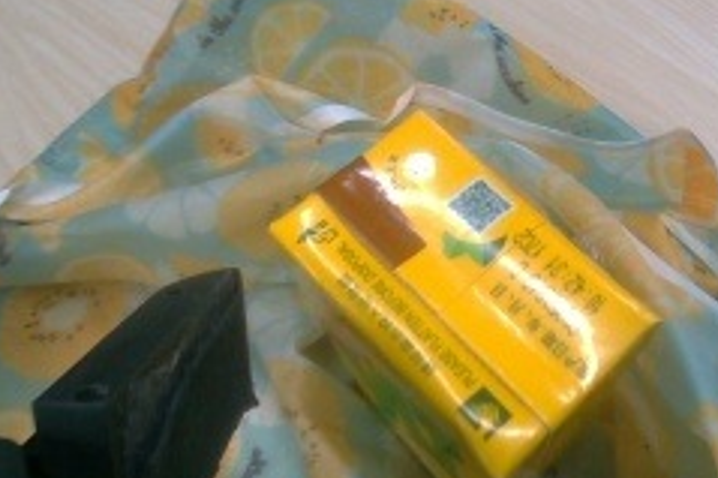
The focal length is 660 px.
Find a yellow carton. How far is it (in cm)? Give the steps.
Pixel: (461, 299)
Edges: (336, 174), (570, 421)
Size in pixels = √((570 - 336)² + (421 - 174)²) = 340 px
Real size ≈ 6.5 cm
Distance = focal length · real size / size in pixels = 660 · 6.5 / 340 = 12.6 cm
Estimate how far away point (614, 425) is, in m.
0.188
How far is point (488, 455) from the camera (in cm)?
10.7
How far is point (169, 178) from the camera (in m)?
0.219
